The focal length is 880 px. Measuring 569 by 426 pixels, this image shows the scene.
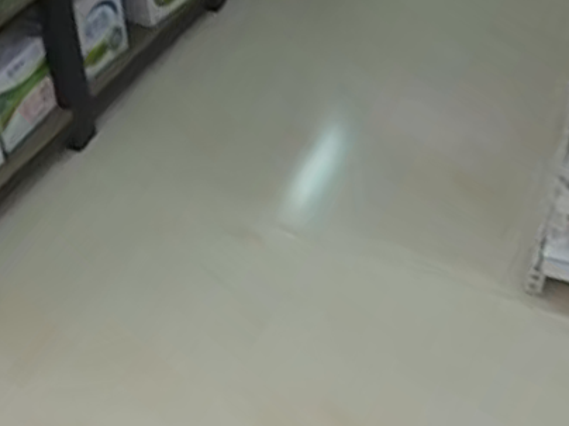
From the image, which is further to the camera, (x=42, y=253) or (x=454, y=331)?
(x=42, y=253)

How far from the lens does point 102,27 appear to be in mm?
2152

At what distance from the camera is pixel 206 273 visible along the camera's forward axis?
1.723 meters

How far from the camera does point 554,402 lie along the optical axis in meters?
1.605

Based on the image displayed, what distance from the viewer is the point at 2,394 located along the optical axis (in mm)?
1574

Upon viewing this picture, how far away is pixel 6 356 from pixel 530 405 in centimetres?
97.7

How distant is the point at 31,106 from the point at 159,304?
611 mm

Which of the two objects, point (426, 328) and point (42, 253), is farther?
point (42, 253)

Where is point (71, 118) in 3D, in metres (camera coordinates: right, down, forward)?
(-0.511, -0.226, 2.094)

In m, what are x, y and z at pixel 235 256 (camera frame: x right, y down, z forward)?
(-0.097, 0.087, 1.754)

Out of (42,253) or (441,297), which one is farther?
(42,253)

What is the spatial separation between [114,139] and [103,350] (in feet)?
2.535

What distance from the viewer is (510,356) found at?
5.428 feet

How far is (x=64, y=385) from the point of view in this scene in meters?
1.565

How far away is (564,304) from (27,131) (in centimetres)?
118.8

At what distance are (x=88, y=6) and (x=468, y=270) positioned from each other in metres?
1.090

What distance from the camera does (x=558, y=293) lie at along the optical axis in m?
1.649

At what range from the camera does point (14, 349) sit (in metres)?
1.659

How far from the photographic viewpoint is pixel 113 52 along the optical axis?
2201 mm

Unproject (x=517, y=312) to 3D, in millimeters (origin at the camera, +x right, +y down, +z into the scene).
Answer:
(436, 188, 1671)

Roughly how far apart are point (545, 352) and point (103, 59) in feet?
4.067
